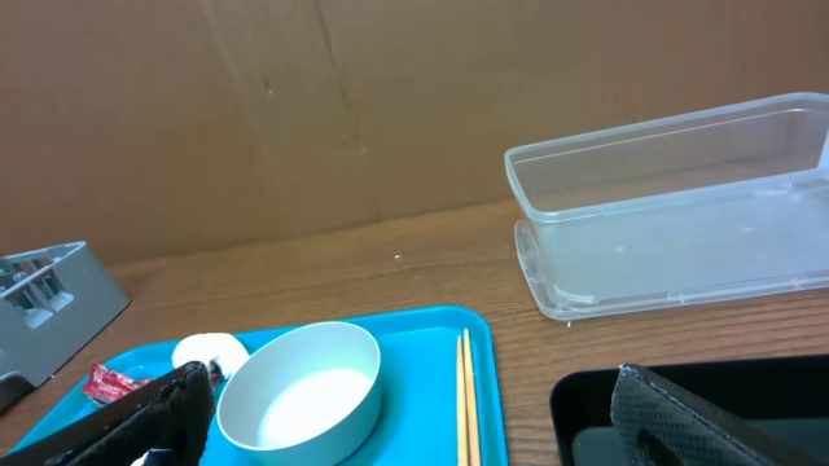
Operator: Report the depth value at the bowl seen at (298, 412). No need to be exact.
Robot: The bowl has a depth from the camera of 13 inches.
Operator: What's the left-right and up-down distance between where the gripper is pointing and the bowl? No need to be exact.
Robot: The lateral and vertical move bringing the gripper in line with the bowl is 4 inches to the left and 8 inches down.
